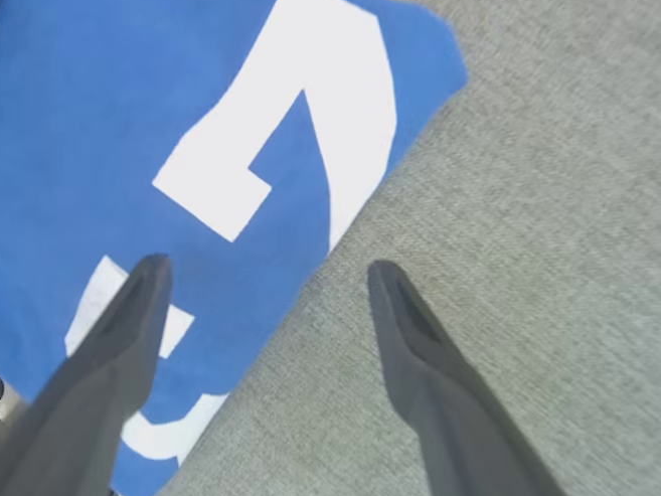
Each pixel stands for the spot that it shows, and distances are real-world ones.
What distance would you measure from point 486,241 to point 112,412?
10.1 cm

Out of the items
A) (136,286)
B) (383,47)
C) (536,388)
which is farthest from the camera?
(536,388)

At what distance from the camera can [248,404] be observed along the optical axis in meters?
0.161

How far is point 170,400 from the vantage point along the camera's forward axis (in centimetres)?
13.7

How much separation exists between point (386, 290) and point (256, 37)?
0.235 ft

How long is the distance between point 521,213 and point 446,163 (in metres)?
0.022

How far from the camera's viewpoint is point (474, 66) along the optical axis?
0.132 m

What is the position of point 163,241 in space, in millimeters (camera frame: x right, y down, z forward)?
(-45, -1, 131)

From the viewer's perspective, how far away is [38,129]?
0.439ft

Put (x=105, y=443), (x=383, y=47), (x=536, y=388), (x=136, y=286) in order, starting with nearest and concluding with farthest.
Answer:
1. (x=105, y=443)
2. (x=136, y=286)
3. (x=383, y=47)
4. (x=536, y=388)

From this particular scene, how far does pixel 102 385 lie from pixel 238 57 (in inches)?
3.45

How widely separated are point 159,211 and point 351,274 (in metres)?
0.057

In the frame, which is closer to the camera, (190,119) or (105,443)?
(105,443)

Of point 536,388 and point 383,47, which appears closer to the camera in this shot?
point 383,47

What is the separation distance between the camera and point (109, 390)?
74mm

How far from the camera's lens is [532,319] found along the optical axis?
0.139 meters

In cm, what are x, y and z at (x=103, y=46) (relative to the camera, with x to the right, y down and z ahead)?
(-6.3, -5.6, 12.8)

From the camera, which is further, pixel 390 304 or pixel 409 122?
pixel 409 122

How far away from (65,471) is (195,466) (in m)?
0.124

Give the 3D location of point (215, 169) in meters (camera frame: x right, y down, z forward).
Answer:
(-0.030, -0.021, 0.128)

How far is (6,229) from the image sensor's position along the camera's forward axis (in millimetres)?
140

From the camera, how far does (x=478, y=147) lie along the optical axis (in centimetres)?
13.5

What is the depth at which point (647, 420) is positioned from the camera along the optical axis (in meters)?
0.138
